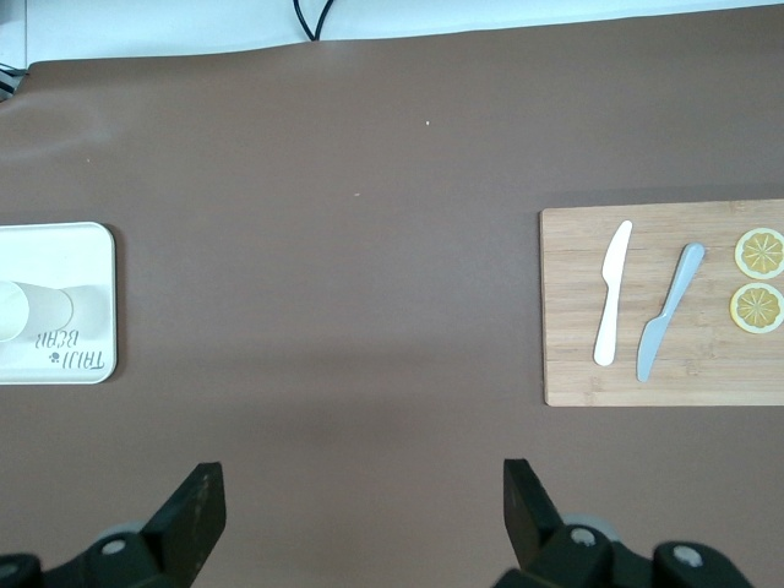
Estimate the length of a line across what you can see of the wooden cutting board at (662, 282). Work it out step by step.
Actual size ≈ 23.6 cm
Edge pixels: (662, 204), (663, 404)
Size in the image = √((663 − 662)² + (404 − 204)²) = 200 px
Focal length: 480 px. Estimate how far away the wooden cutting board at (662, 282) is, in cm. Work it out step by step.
Distance = focal length × actual size / size in the image = 480 × 23.6 / 200 = 56.6 cm
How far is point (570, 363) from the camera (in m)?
0.57
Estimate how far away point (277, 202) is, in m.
0.62
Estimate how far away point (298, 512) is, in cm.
61.3
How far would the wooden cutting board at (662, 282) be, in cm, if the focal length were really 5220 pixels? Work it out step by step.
Distance = focal length × actual size / size in the image = 5220 × 23.6 / 200 = 616.0 cm
